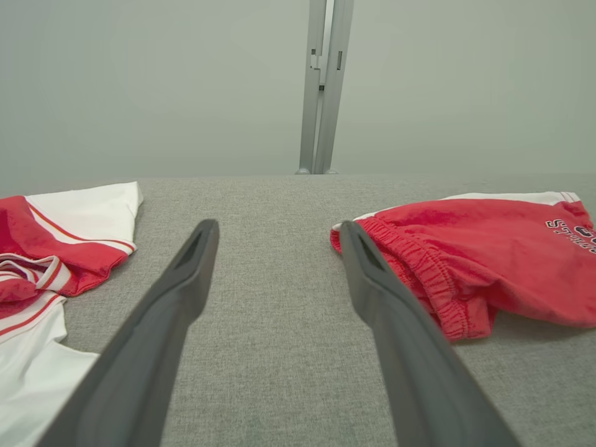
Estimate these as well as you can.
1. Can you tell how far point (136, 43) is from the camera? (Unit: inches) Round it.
22 inches
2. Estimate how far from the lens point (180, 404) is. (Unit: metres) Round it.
0.17 metres
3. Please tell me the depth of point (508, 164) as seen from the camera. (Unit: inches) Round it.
33 inches
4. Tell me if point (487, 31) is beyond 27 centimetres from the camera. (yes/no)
yes
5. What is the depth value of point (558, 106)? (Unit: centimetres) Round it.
75 centimetres
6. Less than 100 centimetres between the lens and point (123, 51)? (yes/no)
yes
